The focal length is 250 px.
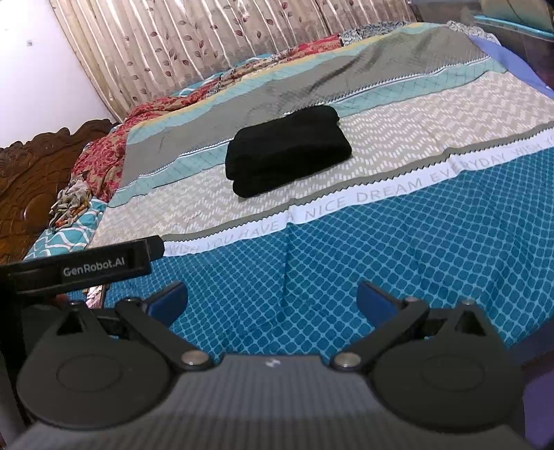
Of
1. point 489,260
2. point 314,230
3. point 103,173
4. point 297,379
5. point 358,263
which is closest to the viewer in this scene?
point 297,379

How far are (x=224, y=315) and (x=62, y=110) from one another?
165.9 cm

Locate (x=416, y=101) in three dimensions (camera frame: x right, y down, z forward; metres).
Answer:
(0.317, -0.257, 0.446)

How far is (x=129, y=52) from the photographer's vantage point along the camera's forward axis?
3.845 ft

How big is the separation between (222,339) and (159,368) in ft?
0.718

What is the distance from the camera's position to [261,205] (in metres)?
0.413

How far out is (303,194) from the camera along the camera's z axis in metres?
0.380

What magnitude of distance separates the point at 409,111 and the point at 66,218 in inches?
44.69

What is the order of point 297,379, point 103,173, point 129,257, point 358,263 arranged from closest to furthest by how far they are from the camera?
1. point 297,379
2. point 129,257
3. point 358,263
4. point 103,173

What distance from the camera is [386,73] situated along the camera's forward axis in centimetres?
52.9

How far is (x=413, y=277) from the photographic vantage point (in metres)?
0.204

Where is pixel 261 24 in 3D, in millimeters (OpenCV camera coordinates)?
(-48, -1046, 1078)

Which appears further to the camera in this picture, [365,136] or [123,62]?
[123,62]

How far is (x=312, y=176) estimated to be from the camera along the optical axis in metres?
0.407

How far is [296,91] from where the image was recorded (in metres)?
0.654

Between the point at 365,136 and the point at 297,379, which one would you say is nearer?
the point at 297,379

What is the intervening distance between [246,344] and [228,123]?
651mm

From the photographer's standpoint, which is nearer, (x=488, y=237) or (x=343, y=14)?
(x=488, y=237)

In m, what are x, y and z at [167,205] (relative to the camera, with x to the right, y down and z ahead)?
(-0.257, -0.038, 0.607)

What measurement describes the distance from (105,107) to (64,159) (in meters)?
0.602

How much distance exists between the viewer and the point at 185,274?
36.1 centimetres

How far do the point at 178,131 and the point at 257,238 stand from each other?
689 millimetres

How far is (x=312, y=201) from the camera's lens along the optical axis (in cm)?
35.4
